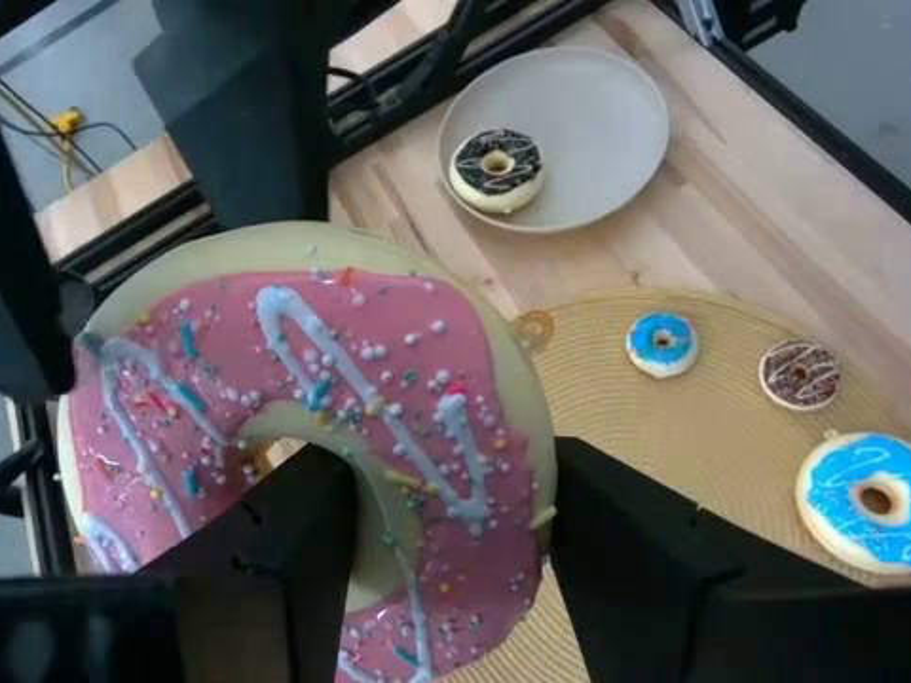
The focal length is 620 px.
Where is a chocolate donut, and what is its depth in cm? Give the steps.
Location: (799, 367)
Endpoints: (799, 340), (799, 410)
Size in pixels = 410 − 340 = 70 px
True size ≈ 5.0 cm
Distance from the camera = focal length × true size ÷ size in pixels = 620 × 5.0 ÷ 70 = 44.3 cm
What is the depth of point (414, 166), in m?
0.603
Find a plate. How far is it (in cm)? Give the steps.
Location: (572, 95)
Endpoints: (439, 140), (667, 140)
Size in pixels = 667 − 439 = 228 px
True size ≈ 19.6 cm
Distance from the camera = focal length × true size ÷ size in pixels = 620 × 19.6 ÷ 228 = 53.3 cm
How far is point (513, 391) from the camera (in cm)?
8.3
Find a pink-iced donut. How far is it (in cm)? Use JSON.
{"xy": [289, 331], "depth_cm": 8.0}
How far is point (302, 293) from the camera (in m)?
0.079
